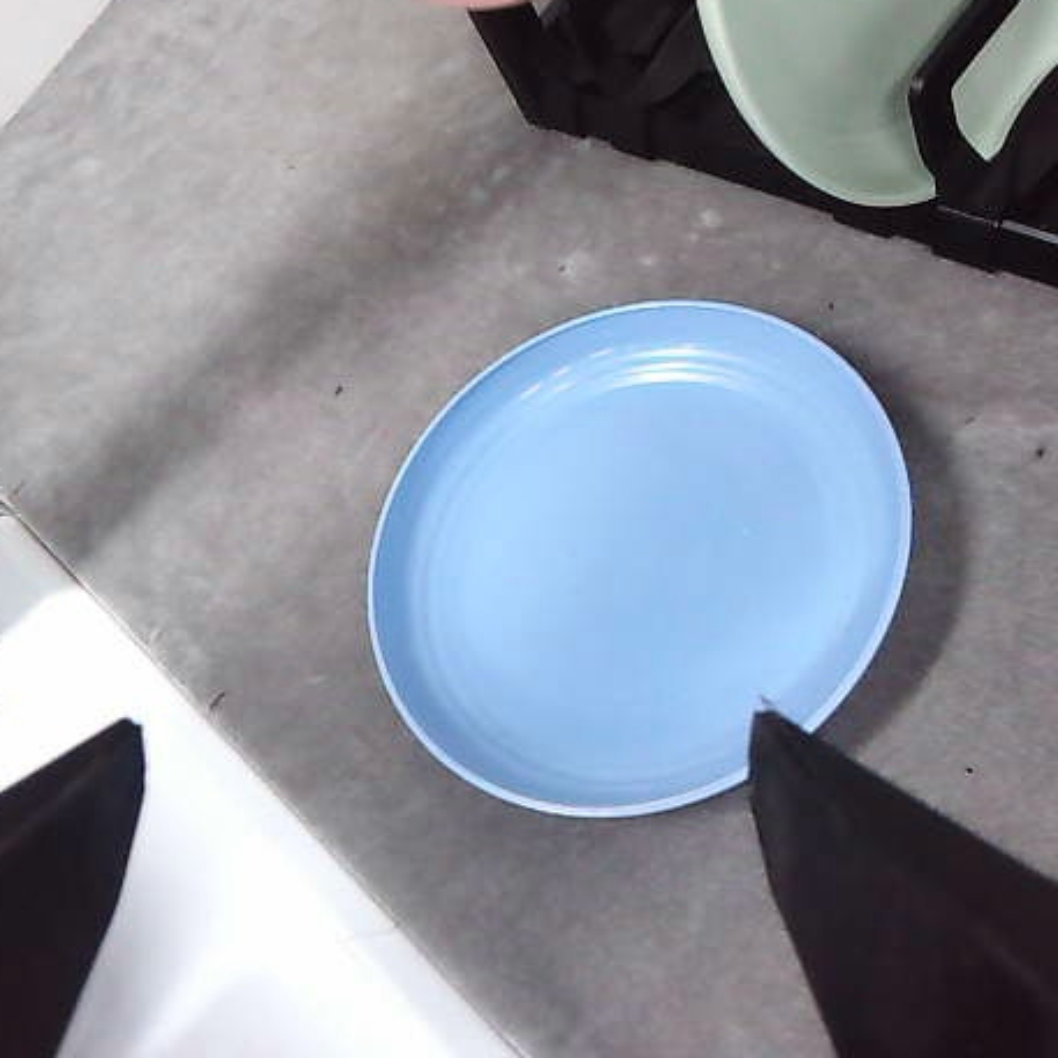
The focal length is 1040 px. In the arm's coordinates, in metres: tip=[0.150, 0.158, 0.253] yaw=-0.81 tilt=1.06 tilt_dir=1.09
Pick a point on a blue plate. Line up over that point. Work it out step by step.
Blue plate: at (642, 554)
Where the gripper would land: (858, 1021)
Offset right in the picture ≈ -0.041 m
Offset up in the picture ≈ 0.153 m
Picture right, in the arm's axes = (cos(yaw), sin(yaw)) = (cos(-0.81), sin(-0.81)) = (0.689, -0.724)
Picture up, in the arm's axes = (-sin(yaw), cos(yaw)) = (0.724, 0.689)
Move = offset right * picture right + offset up * picture up = -0.041 * (0.689, -0.724) + 0.153 * (0.724, 0.689) = (0.083, 0.135) m
Target = tip + move = (0.150, 0.158) + (0.083, 0.135) = (0.233, 0.293) m
Distance to move = sqrt(0.083^2 + 0.135^2) = 0.158 m
Lined up before moving (within 0.02 m)? 0.158 >= 0.02, so no
